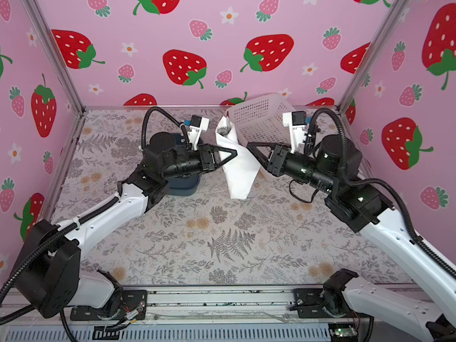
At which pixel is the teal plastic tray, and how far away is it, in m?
(184, 185), 0.921 m
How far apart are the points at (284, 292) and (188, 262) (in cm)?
28.7
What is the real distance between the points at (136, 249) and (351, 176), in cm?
64.5
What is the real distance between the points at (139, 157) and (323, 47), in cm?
82.4
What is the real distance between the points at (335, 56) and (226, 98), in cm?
46.8
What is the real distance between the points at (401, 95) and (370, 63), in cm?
21.0
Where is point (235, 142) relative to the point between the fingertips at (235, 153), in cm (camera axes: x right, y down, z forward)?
0.0, -2.7, -0.5
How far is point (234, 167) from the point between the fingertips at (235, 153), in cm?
3.6
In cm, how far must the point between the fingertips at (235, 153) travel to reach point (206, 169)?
10.6
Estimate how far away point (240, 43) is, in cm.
104.6
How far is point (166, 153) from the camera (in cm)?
59.3
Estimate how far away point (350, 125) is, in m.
1.244
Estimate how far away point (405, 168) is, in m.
0.909
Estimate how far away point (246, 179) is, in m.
0.687
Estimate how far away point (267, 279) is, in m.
0.798
